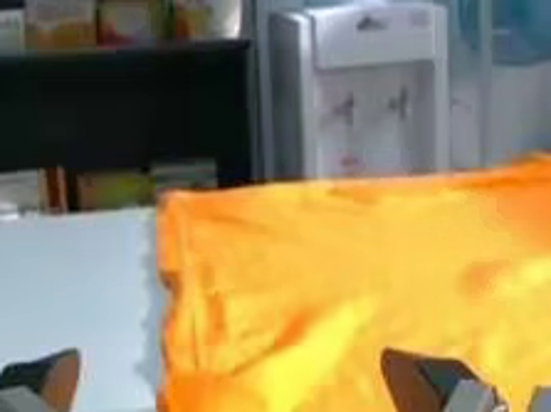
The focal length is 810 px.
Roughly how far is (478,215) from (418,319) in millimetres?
177

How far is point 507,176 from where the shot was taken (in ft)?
2.143

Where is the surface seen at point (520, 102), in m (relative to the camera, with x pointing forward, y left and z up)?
(2.046, -0.595, 0.257)

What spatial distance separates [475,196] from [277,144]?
111.7cm

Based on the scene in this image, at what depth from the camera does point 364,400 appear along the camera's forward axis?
0.351m

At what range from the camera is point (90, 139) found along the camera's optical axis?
72.82 inches

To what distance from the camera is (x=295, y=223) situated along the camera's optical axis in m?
0.583

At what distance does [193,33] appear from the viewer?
1.672m

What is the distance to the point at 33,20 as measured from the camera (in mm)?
1694

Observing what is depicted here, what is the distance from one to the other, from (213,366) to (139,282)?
0.128 meters

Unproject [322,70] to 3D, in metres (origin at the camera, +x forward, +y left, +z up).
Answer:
(1.549, -0.086, 0.258)

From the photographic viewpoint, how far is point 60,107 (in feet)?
5.973

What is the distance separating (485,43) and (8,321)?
4.628ft

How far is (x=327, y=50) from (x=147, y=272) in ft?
3.579

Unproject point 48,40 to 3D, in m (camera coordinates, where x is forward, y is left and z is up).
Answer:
(1.708, 0.493, 0.358)

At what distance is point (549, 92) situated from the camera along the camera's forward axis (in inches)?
80.64

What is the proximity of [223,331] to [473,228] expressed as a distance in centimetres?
21.8

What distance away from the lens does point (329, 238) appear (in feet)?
1.814
